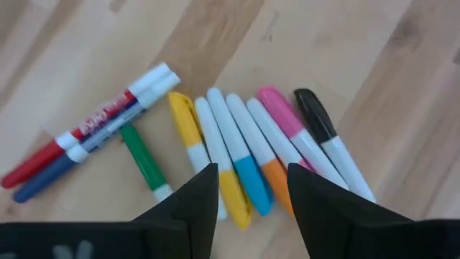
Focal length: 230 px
If pixel rows were numbered from the bottom of the photo upward, which of the green marker at <147, 165> or the yellow-capped marker at <181, 103> would sit on a lower-numbered row?
=> The green marker.
If something struck the green marker at <147, 165> on its left as seen in the photo, would the green marker at <147, 165> move toward the middle or the edge of the frame?
=> The middle.
Which direction of camera yaw, left or right, would bring the green marker at <147, 165> closer to the middle of the image?
=> Left.
Shove the yellow-capped marker at <181, 103> away from the orange marker at <274, 170>: does it go left or right in this picture?
=> Left.
Is the gripper's left side, from the camera's view, the side facing the yellow-capped marker at <181, 103>?
=> Yes.
If this image loads line by line from the top down, which of the orange marker at <274, 170> or the yellow-capped marker at <181, 103> appears on screen first?
=> The yellow-capped marker.
